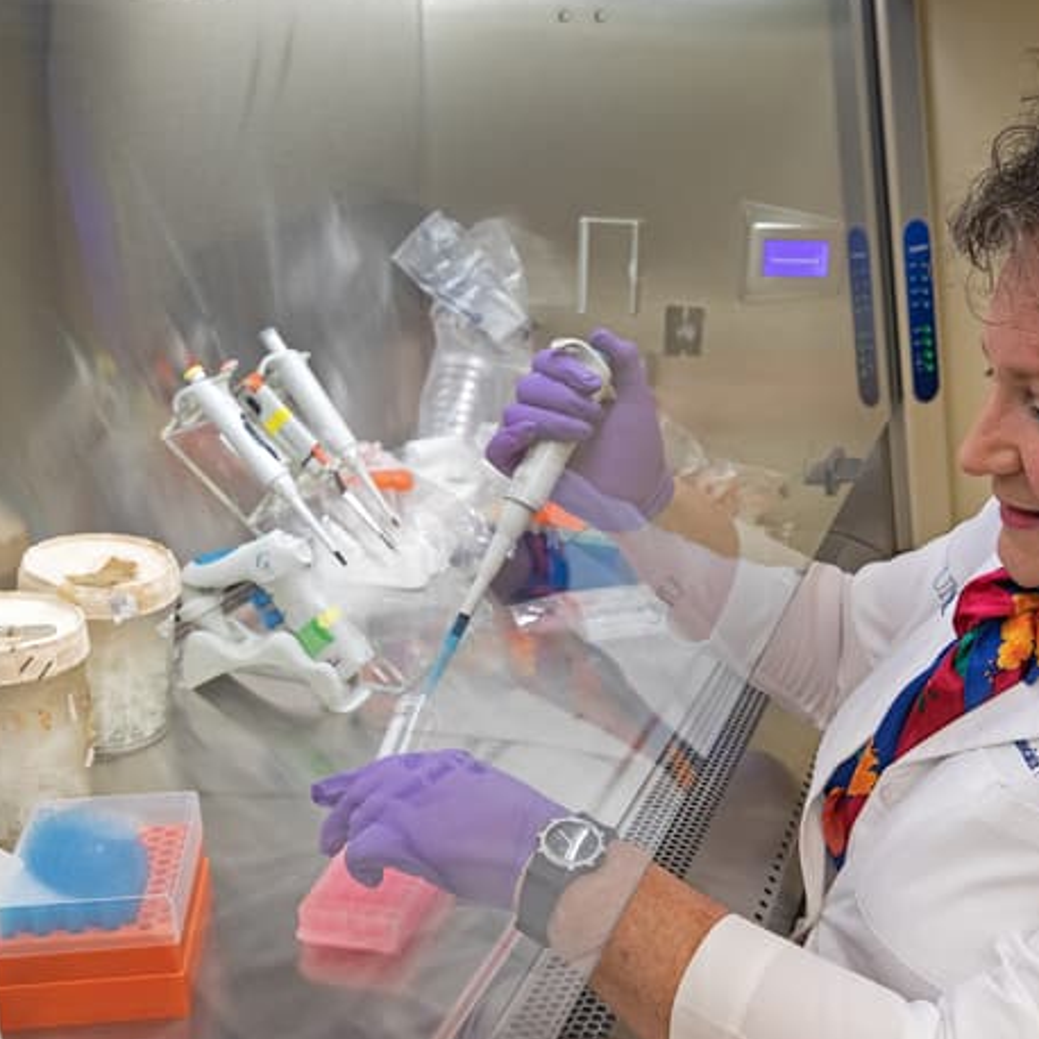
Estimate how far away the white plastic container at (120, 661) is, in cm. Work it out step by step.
Endpoints: (101, 532), (102, 758)
Real size ~ 19.4 cm
Size in pixels = sqrt((102 - 101)**2 + (758 - 532)**2) = 226 px
Focal length ~ 1370 px
Distance from the camera = focal length * real size / size in pixels = 1370 * 19.4 / 226 = 117.6 cm
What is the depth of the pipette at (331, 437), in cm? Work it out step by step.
Endpoints: (259, 336), (397, 518)
Real size ~ 24.9 cm
Size in pixels = sqrt((397 - 259)**2 + (518 - 336)**2) = 228 px
Distance from the camera = focal length * real size / size in pixels = 1370 * 24.9 / 228 = 149.6 cm
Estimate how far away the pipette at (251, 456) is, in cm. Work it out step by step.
Endpoints: (196, 365), (345, 564)
Real size ~ 25.3 cm
Size in pixels = sqrt((345 - 196)**2 + (564 - 365)**2) = 249 px
Distance from the camera = focal length * real size / size in pixels = 1370 * 25.3 / 249 = 139.2 cm
